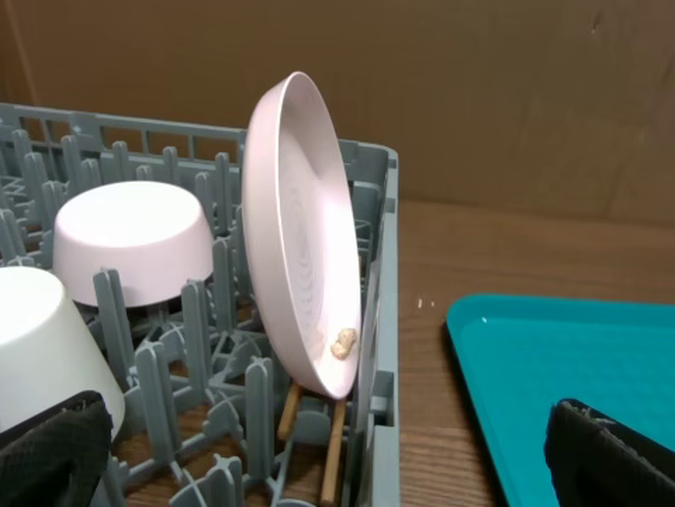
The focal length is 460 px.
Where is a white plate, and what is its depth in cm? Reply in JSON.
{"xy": [296, 199], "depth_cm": 30.2}
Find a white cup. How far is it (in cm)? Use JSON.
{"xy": [2, 344], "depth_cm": 17.5}
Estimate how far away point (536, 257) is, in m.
0.50
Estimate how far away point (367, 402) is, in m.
0.23
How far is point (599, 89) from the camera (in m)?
0.52
